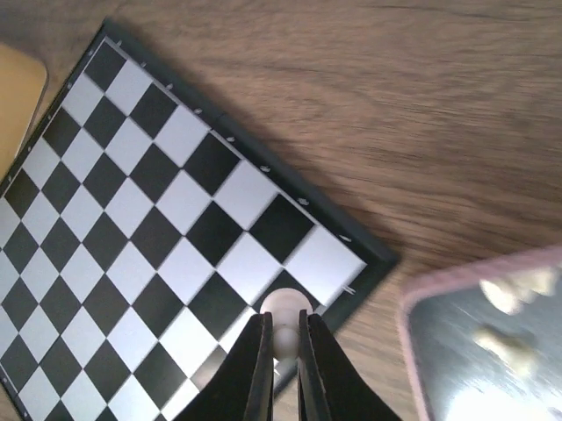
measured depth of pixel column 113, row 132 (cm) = 25.2
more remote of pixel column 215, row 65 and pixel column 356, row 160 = pixel column 215, row 65
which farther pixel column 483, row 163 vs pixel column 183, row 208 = pixel column 183, row 208
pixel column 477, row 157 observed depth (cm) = 18.4
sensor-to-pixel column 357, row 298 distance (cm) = 18.3
